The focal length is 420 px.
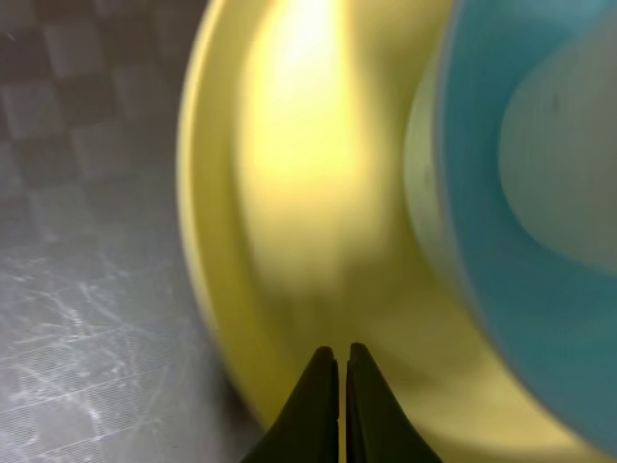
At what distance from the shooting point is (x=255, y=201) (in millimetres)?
107

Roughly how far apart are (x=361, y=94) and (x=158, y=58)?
0.051 metres

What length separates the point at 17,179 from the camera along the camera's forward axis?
10.1 centimetres

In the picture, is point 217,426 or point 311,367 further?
point 217,426

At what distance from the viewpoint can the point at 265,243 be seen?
0.107 meters

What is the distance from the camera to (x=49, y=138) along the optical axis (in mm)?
102

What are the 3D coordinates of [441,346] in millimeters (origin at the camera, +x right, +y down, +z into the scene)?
(37, 31, 112)

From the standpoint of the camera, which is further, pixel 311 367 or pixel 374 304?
pixel 374 304

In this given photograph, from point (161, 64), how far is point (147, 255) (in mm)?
47

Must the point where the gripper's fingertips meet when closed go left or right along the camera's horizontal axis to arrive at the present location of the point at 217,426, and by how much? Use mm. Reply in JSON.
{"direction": "left", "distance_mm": 29}

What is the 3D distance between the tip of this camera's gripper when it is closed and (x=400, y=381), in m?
0.025

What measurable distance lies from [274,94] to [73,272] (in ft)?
0.214

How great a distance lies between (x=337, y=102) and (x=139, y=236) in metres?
0.060

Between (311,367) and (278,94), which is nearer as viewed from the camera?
(311,367)

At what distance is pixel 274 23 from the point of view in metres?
0.103

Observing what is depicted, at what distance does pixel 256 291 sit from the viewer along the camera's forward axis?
0.107 metres

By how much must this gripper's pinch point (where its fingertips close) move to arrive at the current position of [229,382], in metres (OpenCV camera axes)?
(-0.026, 0.005, 0.015)

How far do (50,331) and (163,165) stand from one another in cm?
4.8

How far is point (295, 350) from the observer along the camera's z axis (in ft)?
0.352

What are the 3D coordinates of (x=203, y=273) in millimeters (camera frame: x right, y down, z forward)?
(-25, 10, 103)

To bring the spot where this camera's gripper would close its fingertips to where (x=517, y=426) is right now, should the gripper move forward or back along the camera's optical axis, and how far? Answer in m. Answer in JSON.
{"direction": "forward", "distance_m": 0.019}

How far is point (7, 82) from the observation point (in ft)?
0.328

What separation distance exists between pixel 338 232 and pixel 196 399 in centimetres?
5.6

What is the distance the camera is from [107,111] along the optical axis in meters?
0.103

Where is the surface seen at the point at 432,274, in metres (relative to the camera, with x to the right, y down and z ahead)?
(0.034, 0.012, 0.114)
